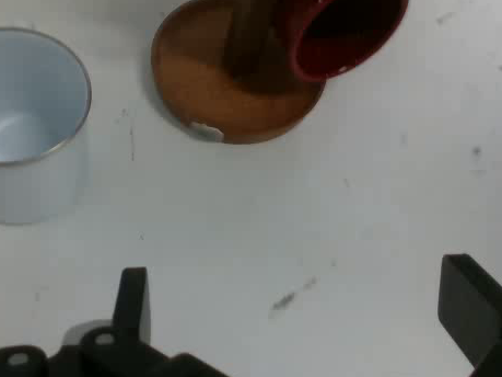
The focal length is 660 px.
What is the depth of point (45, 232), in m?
0.492
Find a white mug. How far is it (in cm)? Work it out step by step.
Location: (7, 123)
Edges: (3, 27), (3, 223)
Size in pixels = 223 - 27 = 196 px
Real size ≈ 13.7 cm
Distance from the camera = focal length · real size / size in pixels = 660 · 13.7 / 196 = 46.1 cm
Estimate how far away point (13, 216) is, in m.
0.479
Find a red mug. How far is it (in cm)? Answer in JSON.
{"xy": [345, 13], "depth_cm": 52.1}
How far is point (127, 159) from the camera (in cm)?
53.0
